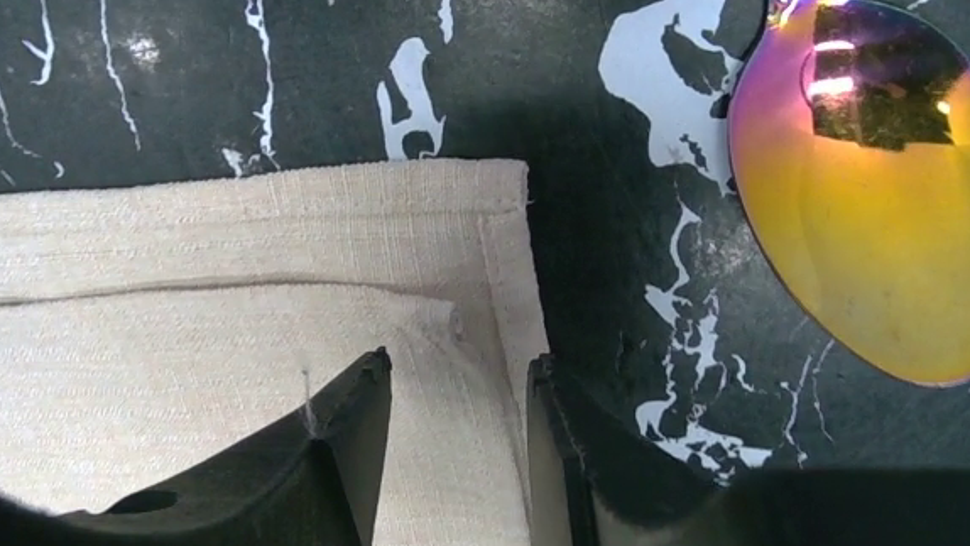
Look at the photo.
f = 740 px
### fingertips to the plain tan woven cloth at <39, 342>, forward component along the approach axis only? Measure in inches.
Around 1 in to go.

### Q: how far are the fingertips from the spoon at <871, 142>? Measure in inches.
The spoon at <871, 142> is 3 in away.

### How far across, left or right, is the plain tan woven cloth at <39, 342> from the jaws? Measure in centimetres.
11 cm left, approximately.

